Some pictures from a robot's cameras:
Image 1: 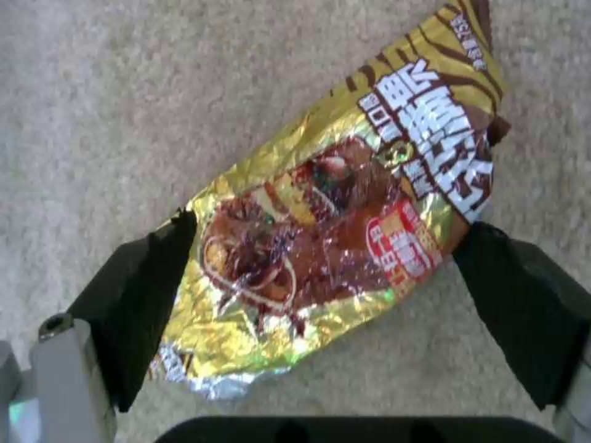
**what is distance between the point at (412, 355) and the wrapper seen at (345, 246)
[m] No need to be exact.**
About 0.04 metres

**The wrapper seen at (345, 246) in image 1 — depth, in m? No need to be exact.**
About 0.11 metres

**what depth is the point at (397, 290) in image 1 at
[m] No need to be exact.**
About 0.11 metres

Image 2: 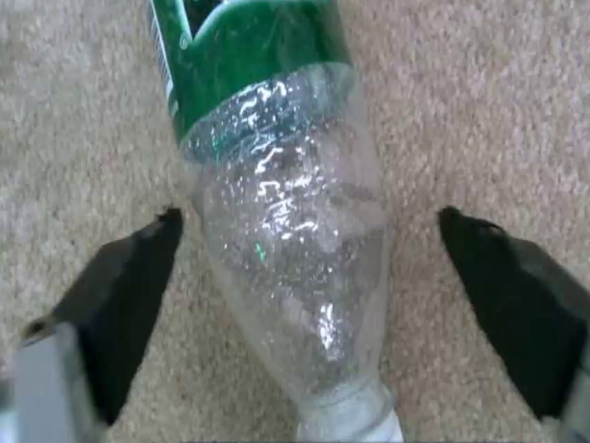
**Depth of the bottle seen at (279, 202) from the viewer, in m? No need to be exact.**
About 0.10 metres

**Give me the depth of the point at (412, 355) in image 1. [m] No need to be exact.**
About 0.12 metres

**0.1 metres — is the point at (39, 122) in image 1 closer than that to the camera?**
No

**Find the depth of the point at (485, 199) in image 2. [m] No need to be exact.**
About 0.13 metres

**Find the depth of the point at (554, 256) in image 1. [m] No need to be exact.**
About 0.11 metres

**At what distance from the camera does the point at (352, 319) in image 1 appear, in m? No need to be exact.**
About 0.11 metres

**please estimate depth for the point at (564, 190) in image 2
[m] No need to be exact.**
About 0.14 metres

